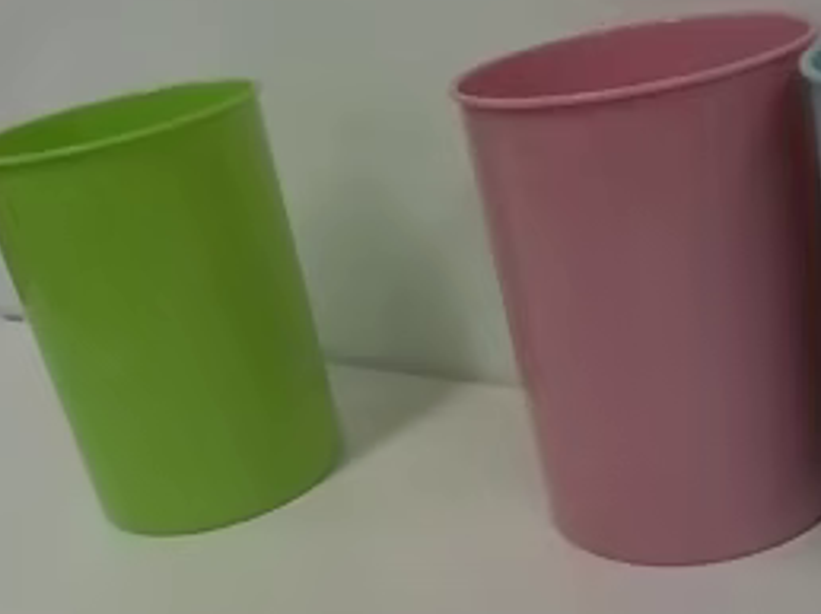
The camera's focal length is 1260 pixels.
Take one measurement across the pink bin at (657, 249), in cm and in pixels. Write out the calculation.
Physical size ≈ 26.9 cm
Opposite edges: (629, 26), (706, 562)
Apparent size = √((706 − 629)² + (562 − 26)²) = 542 px
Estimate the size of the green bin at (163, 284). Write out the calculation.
Physical size ≈ 26.4 cm
Opposite edges: (105, 103), (211, 526)
Apparent size = √((211 − 105)² + (526 − 103)²) = 436 px
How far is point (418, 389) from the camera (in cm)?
84.0
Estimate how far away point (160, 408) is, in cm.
67.6
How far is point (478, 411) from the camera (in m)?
0.789
